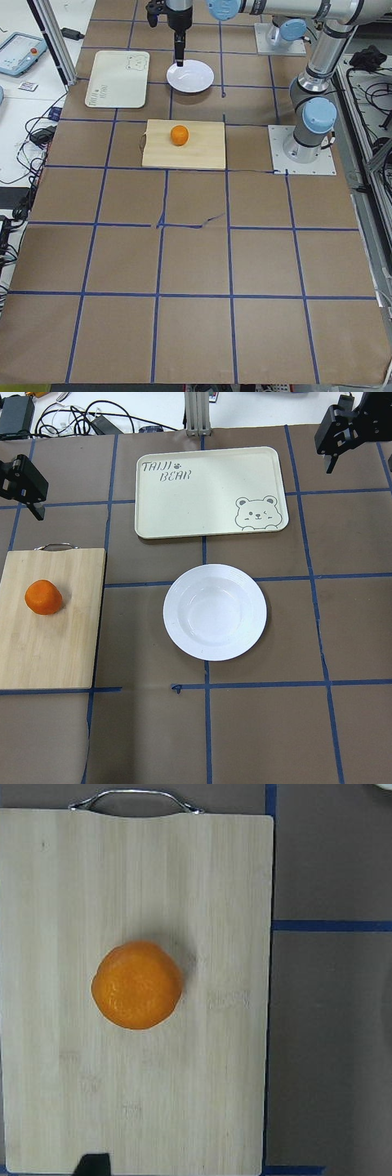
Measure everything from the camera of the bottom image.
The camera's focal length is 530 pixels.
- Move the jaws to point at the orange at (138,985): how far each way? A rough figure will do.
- 0.08 m to the left / 0.03 m up.
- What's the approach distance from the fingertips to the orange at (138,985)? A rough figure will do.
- 0.26 m.
